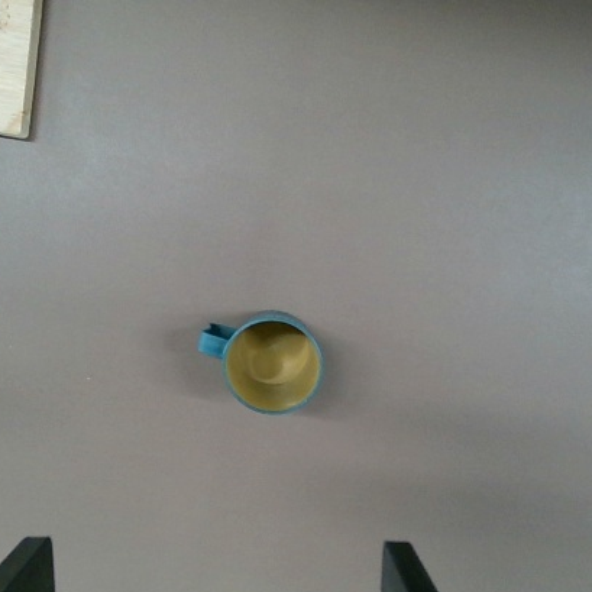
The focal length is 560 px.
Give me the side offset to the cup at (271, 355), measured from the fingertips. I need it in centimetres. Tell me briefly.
2.6 centimeters right, more or less.
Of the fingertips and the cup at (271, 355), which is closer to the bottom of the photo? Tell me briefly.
The fingertips are nearer the bottom of the photo than the cup at (271, 355).
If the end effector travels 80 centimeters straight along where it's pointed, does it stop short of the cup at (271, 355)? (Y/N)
N
